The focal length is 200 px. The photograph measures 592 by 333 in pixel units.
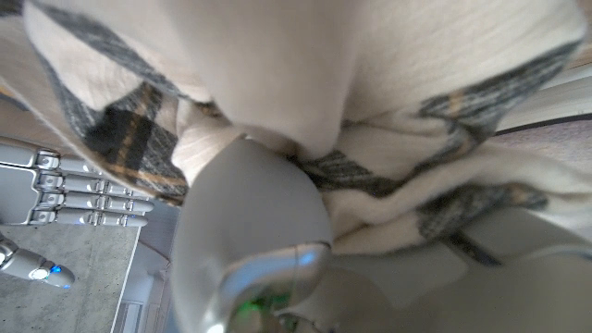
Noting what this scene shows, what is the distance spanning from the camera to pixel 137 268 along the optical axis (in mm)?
630

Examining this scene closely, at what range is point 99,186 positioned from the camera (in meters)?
0.257

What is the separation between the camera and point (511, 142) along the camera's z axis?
23.8cm

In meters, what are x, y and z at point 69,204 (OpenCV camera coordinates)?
(-0.270, 0.031, 0.243)

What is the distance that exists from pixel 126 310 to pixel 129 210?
52.5cm

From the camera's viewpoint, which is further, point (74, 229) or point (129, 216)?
point (74, 229)

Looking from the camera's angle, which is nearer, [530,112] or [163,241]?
[530,112]

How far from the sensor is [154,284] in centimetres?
66.7

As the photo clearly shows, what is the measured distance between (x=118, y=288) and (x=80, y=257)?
15.1cm

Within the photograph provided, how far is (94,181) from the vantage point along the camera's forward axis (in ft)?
0.833

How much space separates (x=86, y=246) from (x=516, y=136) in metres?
1.032

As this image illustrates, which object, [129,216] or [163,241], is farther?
[163,241]

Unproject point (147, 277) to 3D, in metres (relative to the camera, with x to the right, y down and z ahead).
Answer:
(-0.477, 0.294, 0.653)

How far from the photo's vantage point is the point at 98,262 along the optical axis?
26.17 inches

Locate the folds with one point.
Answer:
(388, 139)

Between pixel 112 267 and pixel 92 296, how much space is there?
0.082m

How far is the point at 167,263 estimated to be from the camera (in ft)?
2.327

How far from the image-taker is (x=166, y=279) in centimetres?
69.9
